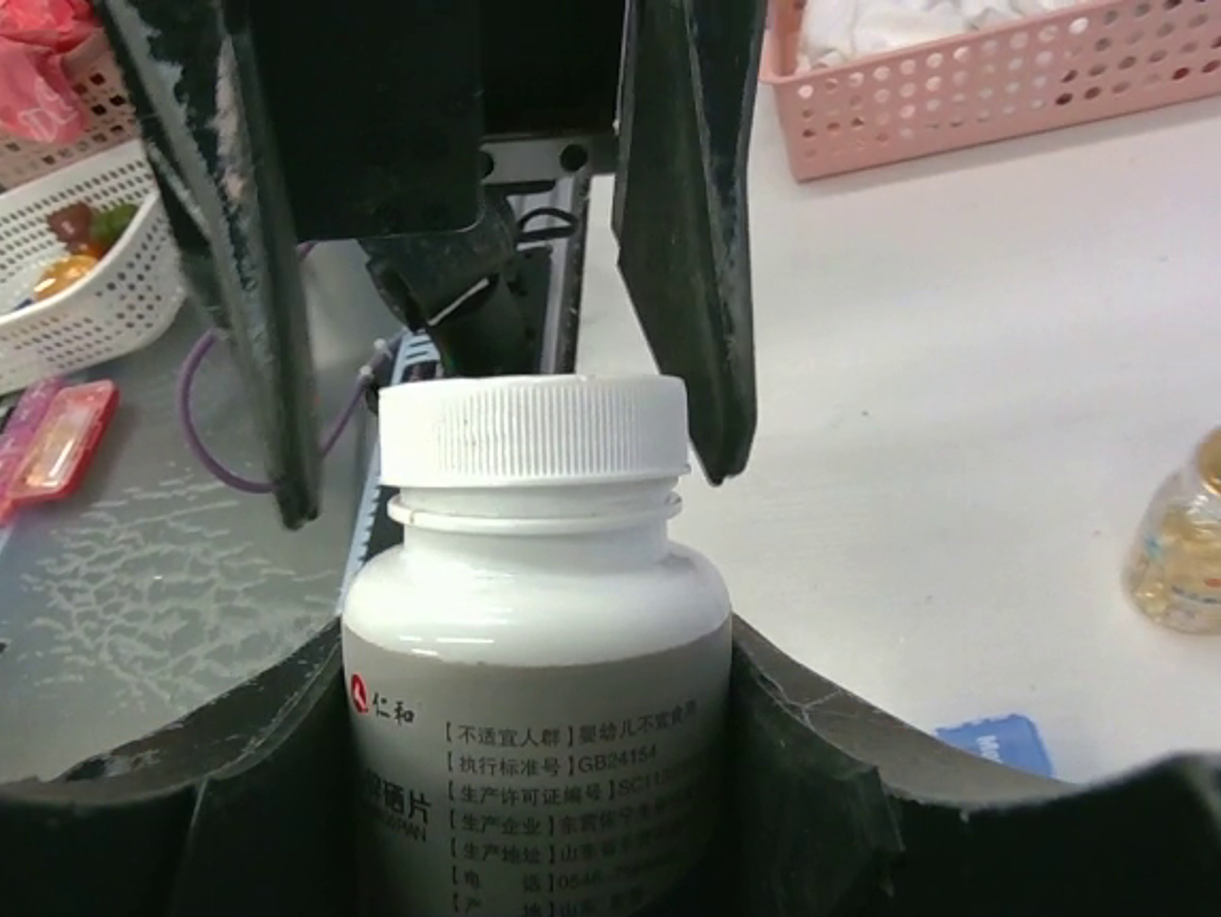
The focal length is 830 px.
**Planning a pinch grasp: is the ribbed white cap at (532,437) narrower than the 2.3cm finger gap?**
yes

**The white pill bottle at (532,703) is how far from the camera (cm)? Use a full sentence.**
The white pill bottle at (532,703) sits 8.6cm from the camera.

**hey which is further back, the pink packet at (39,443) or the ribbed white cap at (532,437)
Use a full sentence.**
Given the pink packet at (39,443) and the ribbed white cap at (532,437), the farther one from the lens is the pink packet.

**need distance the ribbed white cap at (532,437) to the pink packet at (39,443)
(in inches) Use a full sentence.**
The distance separating the ribbed white cap at (532,437) and the pink packet at (39,443) is roughly 29.2in.

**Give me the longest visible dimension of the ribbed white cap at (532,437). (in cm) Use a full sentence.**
Tip to tip, the ribbed white cap at (532,437) measures about 3.6cm.

